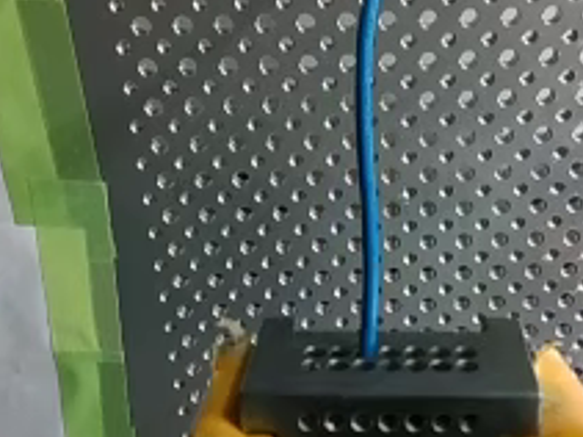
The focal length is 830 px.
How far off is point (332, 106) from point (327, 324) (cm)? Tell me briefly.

The distance is about 13.1 centimeters.

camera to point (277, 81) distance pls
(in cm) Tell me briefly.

Looks like 42.6 centimeters.

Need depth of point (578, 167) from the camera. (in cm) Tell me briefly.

Roughly 43.6 centimeters from the viewpoint.

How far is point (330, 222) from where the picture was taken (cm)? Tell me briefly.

Its depth is about 45.6 centimeters.

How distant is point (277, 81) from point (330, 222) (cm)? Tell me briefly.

It comes to 8.2 centimeters.

